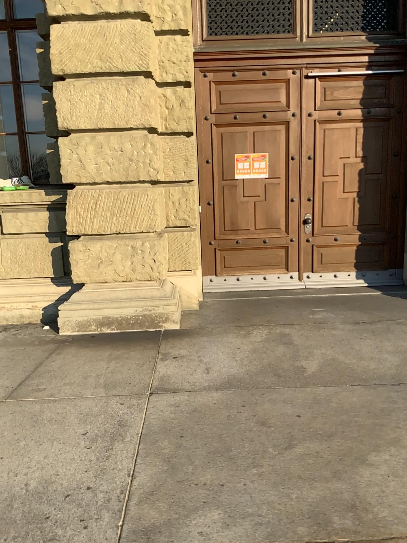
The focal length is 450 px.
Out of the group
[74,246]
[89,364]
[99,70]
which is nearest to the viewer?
[89,364]

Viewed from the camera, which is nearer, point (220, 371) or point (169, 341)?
point (220, 371)

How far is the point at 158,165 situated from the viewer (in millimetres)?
4543

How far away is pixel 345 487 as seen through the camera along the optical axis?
2.16 m

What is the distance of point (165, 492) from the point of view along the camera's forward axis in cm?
219

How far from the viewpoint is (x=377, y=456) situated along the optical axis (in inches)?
94.0

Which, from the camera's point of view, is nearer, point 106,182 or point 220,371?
point 220,371

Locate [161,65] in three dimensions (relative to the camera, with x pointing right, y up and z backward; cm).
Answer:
(-43, 205, -462)

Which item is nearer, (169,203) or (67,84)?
(67,84)

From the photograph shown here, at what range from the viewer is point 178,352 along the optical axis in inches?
156

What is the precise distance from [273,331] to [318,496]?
2.31 metres

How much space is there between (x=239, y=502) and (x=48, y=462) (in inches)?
42.4

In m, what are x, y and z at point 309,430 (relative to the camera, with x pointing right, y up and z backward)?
(0.63, -0.98, -2.66)

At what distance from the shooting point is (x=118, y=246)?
456cm

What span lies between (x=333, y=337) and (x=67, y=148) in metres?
3.08

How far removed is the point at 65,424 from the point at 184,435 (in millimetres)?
771

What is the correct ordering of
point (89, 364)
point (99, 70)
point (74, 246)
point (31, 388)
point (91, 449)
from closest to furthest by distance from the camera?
point (91, 449)
point (31, 388)
point (89, 364)
point (99, 70)
point (74, 246)

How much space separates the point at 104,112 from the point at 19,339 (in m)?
2.34

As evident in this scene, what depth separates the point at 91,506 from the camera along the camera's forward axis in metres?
2.11

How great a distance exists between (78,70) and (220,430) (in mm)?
3461

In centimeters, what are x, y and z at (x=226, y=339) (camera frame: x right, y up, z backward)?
(23, -69, -422)

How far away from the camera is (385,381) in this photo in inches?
125

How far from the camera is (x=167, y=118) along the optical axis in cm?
479
